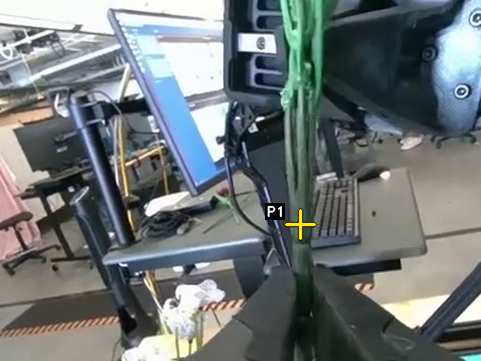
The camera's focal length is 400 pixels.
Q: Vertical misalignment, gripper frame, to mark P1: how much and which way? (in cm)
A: 1.9 cm up
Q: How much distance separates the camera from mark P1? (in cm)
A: approx. 9.9 cm
